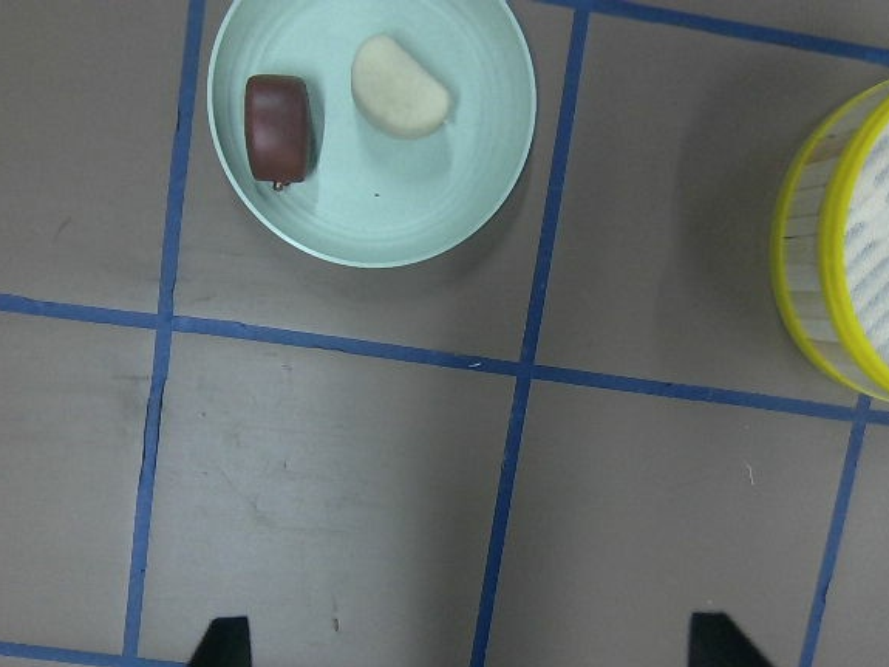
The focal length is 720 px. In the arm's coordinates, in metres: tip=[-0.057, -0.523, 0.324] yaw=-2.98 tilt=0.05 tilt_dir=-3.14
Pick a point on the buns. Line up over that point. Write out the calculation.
Buns: pixel (401, 87)
Going straight down, the gripper lands at: (406, 405)
Gap right in the picture ≈ -0.001 m
Gap up in the picture ≈ 0.201 m
Picture right, in the arm's axes = (cos(yaw), sin(yaw)) = (cos(-2.98), sin(-2.98)) = (-0.987, -0.161)
Picture up, in the arm's axes = (-sin(yaw), cos(yaw)) = (0.161, -0.987)
Move = gap right · picture right + gap up · picture up = -0.001 · (-0.987, -0.161) + 0.201 · (0.161, -0.987) = (0.033, -0.198) m
Target = tip + move = (-0.057, -0.523) + (0.033, -0.198) = (-0.024, -0.721) m
Length of the move = √(0.033² + (-0.198)²) = 0.201 m
Already lined up (within 0.02 m)? 0.201 ≥ 0.02, so no
